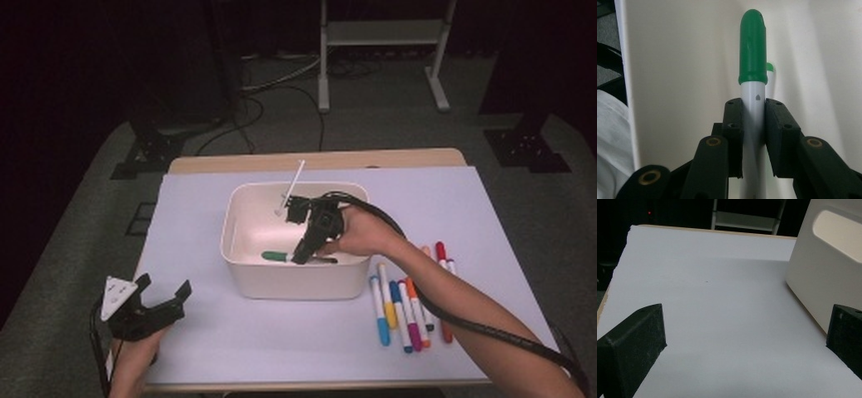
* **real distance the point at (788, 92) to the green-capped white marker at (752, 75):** 10 cm
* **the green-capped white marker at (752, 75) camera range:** 10 cm
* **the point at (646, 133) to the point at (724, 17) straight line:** 15 cm
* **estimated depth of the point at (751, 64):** 10 cm
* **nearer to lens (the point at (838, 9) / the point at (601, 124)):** the point at (838, 9)
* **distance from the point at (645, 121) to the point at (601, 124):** 33 cm
